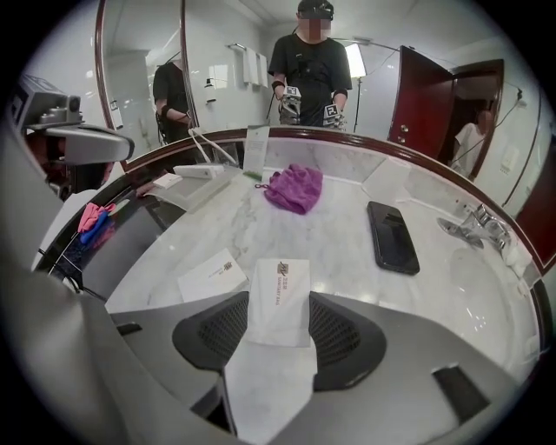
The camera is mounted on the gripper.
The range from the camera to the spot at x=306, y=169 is 309 millimeters.
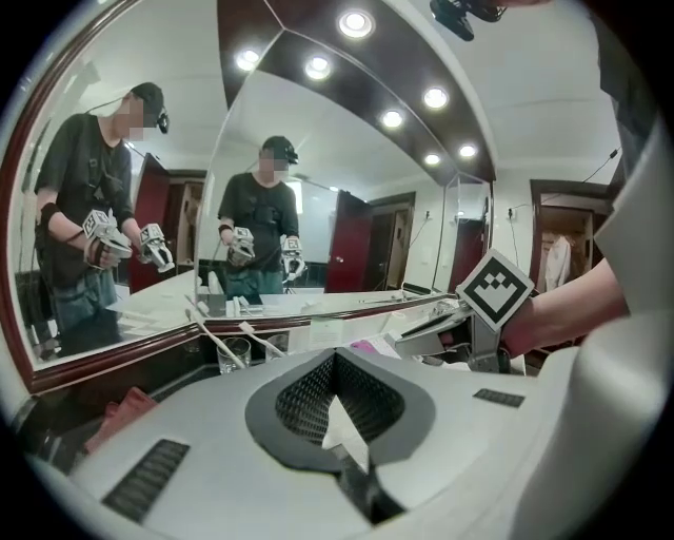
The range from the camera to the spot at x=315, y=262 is 2794 millimeters.
